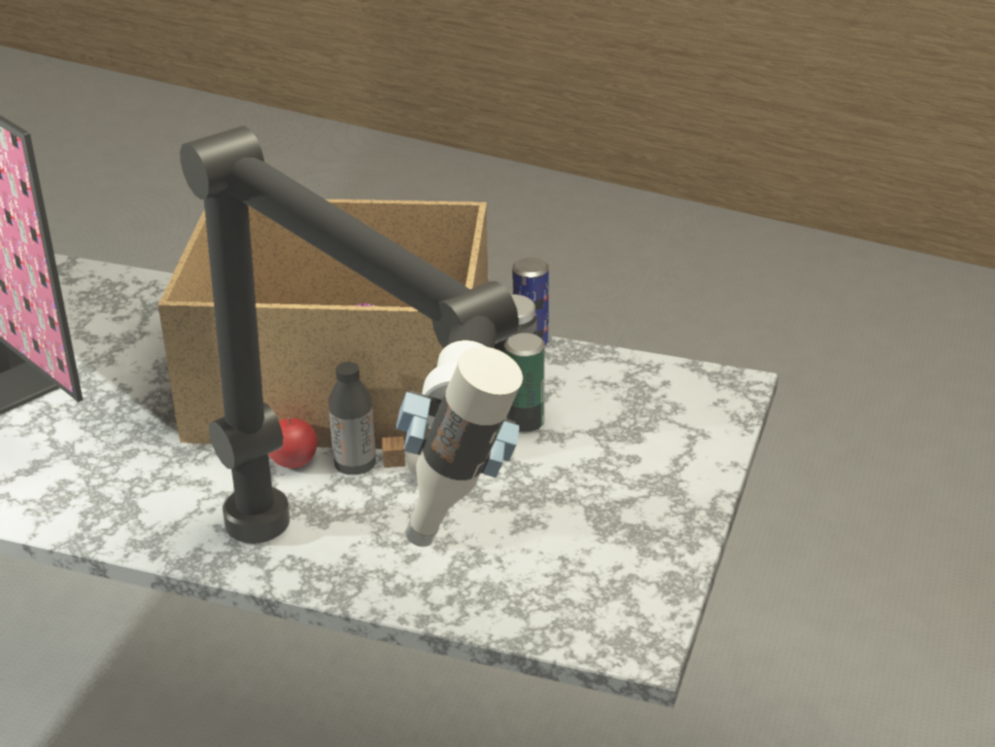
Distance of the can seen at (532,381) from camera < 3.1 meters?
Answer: yes
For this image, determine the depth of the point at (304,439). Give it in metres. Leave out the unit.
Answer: 2.01
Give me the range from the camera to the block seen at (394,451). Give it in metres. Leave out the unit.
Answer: 2.03
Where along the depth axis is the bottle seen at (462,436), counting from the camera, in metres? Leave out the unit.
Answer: 1.39
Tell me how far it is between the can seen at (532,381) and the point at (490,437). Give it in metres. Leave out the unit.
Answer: 0.66
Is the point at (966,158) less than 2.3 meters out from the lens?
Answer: no
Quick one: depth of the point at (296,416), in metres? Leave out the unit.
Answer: 2.06
